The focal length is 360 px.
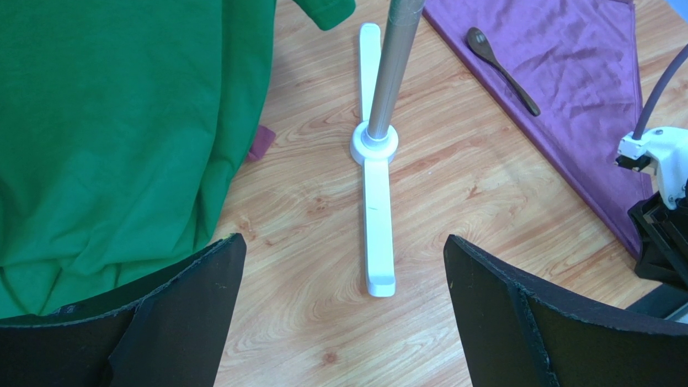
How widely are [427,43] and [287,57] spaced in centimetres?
20.9

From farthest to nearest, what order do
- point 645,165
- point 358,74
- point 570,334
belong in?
1. point 358,74
2. point 645,165
3. point 570,334

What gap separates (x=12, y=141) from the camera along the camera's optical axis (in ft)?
0.879

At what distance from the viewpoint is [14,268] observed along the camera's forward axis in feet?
1.175

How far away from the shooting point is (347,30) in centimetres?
53.3

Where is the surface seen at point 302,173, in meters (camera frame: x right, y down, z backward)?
(-0.052, -0.025, -0.446)

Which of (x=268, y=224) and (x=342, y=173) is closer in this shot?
(x=268, y=224)

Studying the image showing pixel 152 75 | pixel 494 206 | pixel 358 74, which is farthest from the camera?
pixel 358 74

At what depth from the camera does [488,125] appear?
0.492 m

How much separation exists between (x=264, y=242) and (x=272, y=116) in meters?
0.167

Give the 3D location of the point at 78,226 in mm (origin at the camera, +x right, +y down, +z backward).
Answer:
(-256, 32, -342)

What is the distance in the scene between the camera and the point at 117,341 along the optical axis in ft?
0.220

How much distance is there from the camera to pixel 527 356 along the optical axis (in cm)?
8.2

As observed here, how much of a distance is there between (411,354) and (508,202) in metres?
0.222

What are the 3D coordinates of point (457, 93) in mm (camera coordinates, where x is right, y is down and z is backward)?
(161, -142, -507)

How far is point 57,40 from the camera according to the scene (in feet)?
0.782

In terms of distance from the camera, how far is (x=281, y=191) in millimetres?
436

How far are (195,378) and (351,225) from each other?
13.02 inches

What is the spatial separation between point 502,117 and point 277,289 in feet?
1.239

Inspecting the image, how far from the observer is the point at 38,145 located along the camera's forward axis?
0.938ft

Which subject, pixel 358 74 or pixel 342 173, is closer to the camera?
pixel 342 173

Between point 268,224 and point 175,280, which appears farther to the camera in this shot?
point 268,224

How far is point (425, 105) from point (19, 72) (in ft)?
1.374
